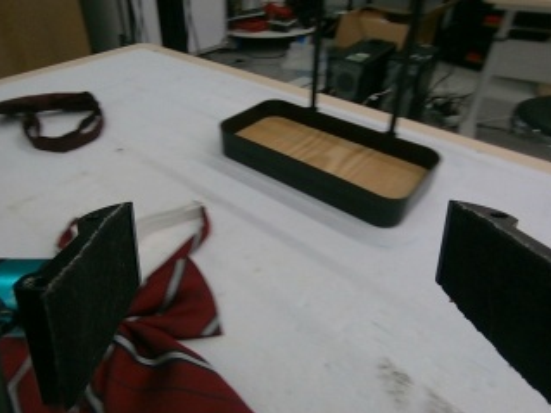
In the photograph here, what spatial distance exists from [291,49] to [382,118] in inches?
91.90

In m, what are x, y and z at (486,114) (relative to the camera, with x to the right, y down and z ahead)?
(1.097, -0.479, 2.036)

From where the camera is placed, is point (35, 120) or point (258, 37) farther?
point (258, 37)

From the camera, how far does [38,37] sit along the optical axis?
64.70 inches

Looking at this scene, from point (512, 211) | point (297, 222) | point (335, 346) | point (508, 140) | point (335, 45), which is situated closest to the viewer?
point (335, 346)

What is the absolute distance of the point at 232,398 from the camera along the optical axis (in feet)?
0.618

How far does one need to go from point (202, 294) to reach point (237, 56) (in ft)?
8.924

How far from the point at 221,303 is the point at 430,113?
1.982 metres

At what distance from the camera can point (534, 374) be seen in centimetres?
7.6

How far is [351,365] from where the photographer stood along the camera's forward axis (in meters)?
0.215

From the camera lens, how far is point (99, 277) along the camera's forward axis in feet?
0.254

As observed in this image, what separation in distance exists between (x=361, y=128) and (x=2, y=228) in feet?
1.106

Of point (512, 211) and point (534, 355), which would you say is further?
point (512, 211)

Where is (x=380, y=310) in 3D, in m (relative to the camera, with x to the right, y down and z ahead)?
(0.067, 0.067, 0.246)

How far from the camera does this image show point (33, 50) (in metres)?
1.648

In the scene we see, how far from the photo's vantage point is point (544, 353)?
7.4 centimetres

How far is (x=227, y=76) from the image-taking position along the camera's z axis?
56.9 cm

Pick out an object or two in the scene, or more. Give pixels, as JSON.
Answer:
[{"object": "striped tie", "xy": [152, 339]}, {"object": "tray", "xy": [332, 165]}]
